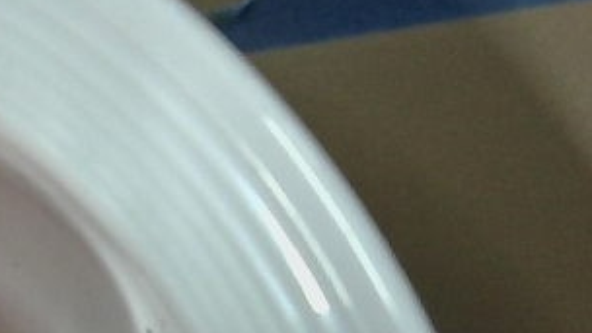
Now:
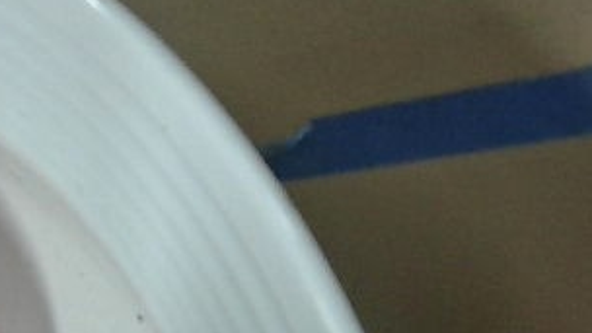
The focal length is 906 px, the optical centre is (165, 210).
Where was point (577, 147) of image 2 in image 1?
[558, 15]
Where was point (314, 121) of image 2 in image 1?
out of view
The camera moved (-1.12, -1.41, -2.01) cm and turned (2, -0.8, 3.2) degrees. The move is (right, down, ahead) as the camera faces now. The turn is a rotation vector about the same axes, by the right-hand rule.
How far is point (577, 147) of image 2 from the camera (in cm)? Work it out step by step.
In image 1: (558, 15)
Lens distortion: small
With the camera's turn undone = (558, 15) rotated by (-2, 0.8, -3.2) degrees = (560, 25)
Disparity in y = 25 - 147 = -122 px
Pixels from centre = 25 - 210 = -185 px
Depth = (focal length * move down - pixels from centre * move ahead) / disparity = (906 * (-1.41) - (-185) * (-2.01)) / (-122) = (-1277.46 - 371.85) / (-122) = -1649.31 / (-122) = 13.5 cm
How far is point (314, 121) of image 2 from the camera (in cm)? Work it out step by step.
In image 1: out of view, so can't triangulate
Depth by eye: about 15.4 cm
